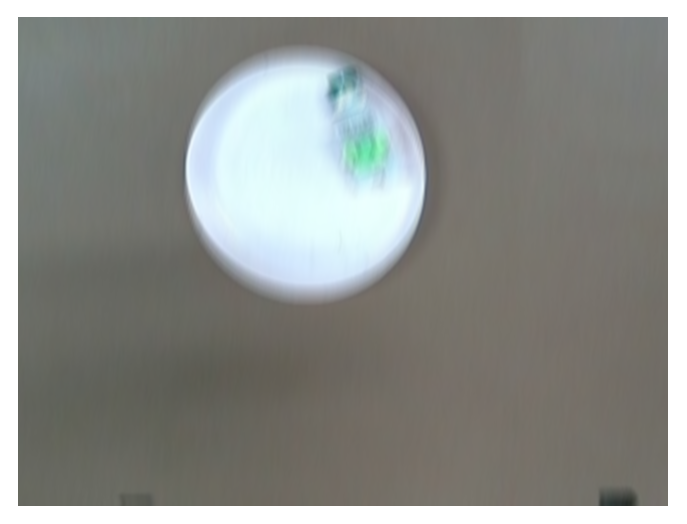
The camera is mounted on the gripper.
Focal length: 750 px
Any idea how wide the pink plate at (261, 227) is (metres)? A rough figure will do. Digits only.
0.19
